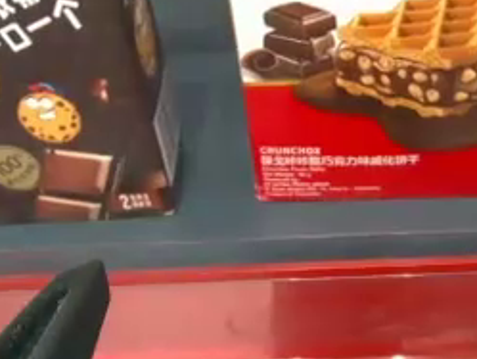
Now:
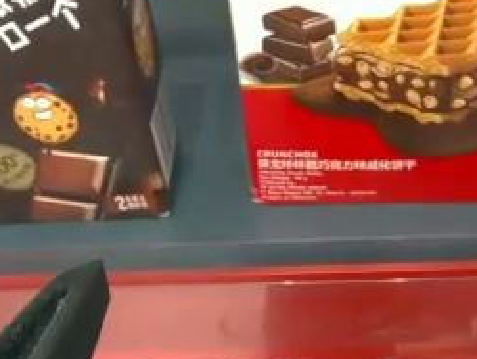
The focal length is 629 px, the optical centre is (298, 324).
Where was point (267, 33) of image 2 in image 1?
[268, 30]
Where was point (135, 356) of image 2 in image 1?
[140, 354]
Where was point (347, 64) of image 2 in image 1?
[349, 59]
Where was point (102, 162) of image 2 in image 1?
[106, 161]
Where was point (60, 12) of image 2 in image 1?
[61, 12]
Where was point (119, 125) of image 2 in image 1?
[122, 124]
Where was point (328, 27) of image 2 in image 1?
[329, 23]
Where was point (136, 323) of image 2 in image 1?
[141, 322]
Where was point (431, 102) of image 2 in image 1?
[434, 96]
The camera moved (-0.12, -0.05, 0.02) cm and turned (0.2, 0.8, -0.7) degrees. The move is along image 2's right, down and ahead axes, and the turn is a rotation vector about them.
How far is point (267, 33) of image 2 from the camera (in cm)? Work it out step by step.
Same point in image 1: (268, 30)
Lens distortion: small
Corrected for the turn = (268, 30) rotated by (-0.2, -0.8, 0.7) degrees = (263, 32)
Disparity in x = 263 - 267 = -4 px, too small to triangulate
Estimated depth ≈ 17.8 cm
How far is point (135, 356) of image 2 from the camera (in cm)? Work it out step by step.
Same point in image 1: (140, 354)
Lens distortion: small
Corrected for the turn = (140, 354) rotated by (-0.2, -0.8, 0.7) degrees = (130, 354)
Disparity in x = 130 - 135 = -5 px, too small to triangulate
Estimated depth ≈ 23.1 cm
